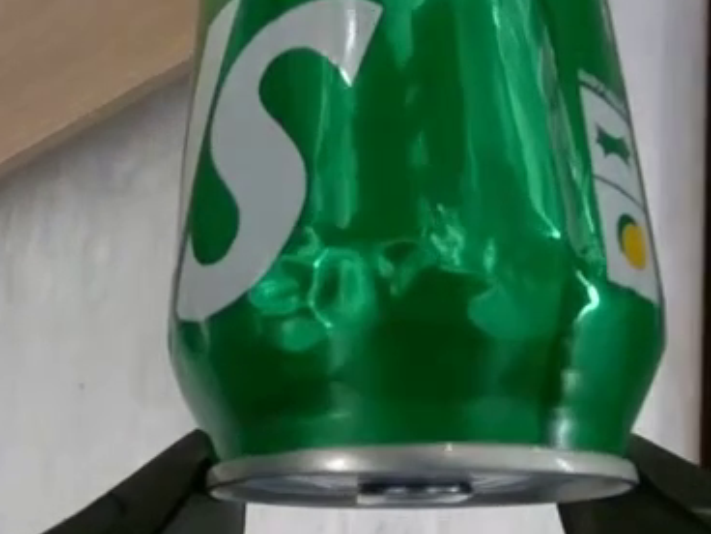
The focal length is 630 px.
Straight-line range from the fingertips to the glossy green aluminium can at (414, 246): 4.8 centimeters.
